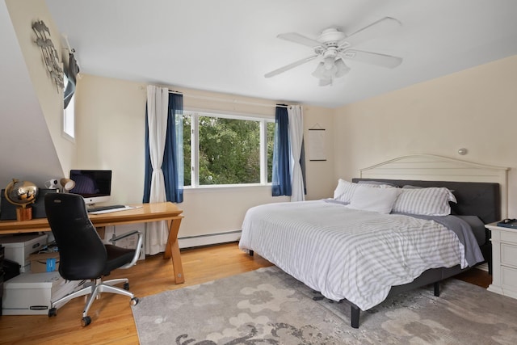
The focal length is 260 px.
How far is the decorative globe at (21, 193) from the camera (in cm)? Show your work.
Endpoints: (4, 192), (38, 192)
Actual size ≈ 28.8 cm
Size in pixels = 38 − 4 = 34 px
Depth = focal length × actual size / size in pixels = 260 × 28.8 / 34 = 220.2 cm
